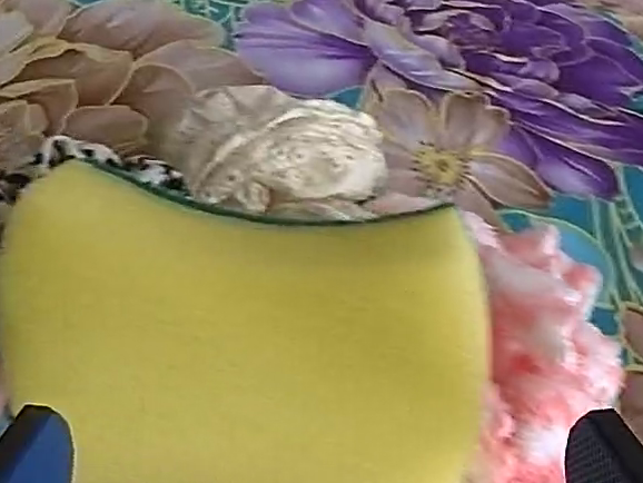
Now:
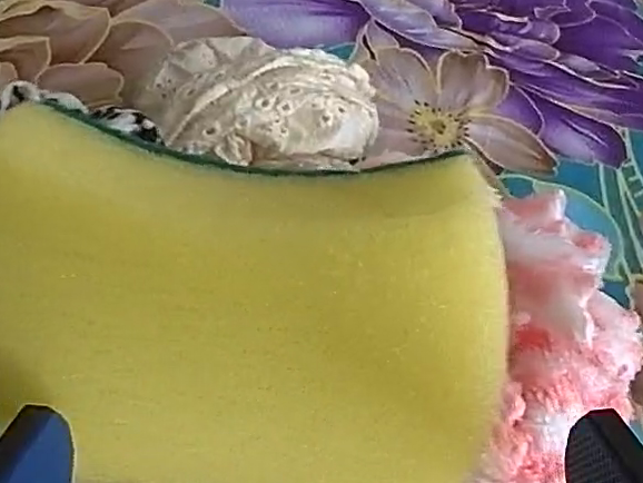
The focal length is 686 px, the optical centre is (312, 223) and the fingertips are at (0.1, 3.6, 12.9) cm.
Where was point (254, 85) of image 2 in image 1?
[269, 135]
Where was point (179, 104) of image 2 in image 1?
[202, 152]
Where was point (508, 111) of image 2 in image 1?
[507, 150]
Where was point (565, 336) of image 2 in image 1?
[549, 362]
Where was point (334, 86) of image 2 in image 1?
[343, 134]
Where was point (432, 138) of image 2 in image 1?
[436, 176]
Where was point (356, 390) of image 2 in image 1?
[360, 411]
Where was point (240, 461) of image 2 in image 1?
[261, 472]
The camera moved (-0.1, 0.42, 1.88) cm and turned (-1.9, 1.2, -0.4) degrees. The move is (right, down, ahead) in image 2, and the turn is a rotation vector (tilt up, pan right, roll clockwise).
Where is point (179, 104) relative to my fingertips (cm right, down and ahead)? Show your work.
In image 1: (202, 152)
Lens distortion: too large to triangulate
Depth by eye: about 17.8 cm
Right of the camera = (x - centre x) * depth / focal length = (179 - 312) * 17.8 / 686 = -3.5 cm
Down from the camera = (y - centre y) * depth / focal length = (104 - 223) * 17.8 / 686 = -3.1 cm
Offset = (right, down, depth) - fingertips = (-3.5, -3.1, 17.8) - (0.1, 3.6, 12.9) = (-3.6, -6.7, 4.9) cm
Between the fingers? no
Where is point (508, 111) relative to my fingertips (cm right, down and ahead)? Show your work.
In image 1: (507, 150)
Lens distortion: too large to triangulate
Depth by eye: about 25.5 cm
Right of the camera: about 7.6 cm
Down from the camera: about -4.3 cm
Offset = (right, down, depth) - fingertips = (7.6, -4.3, 25.5) - (0.1, 3.6, 12.9) = (7.5, -7.9, 12.6) cm
Between the fingers? no
